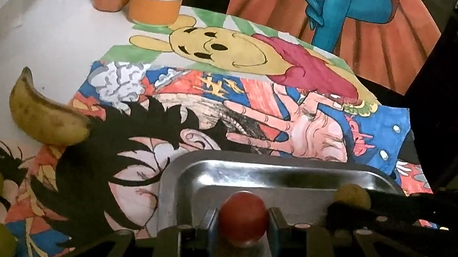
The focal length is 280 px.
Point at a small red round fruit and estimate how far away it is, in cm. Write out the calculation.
Pixel: (243, 217)
Edge pixels: (244, 190), (244, 247)
Span in the image = 247 − 190 = 57 px
Physical span ≈ 3.1 cm
Depth = focal length × physical span / span in the image = 280 × 3.1 / 57 = 15.2 cm
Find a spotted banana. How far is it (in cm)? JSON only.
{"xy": [44, 115], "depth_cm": 15.5}
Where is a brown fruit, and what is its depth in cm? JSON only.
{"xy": [351, 194], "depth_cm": 19.0}
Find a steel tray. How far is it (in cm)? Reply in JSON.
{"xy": [278, 168], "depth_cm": 20.7}
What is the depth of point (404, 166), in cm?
27.6
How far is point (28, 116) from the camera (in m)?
0.156
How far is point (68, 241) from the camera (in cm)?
12.7
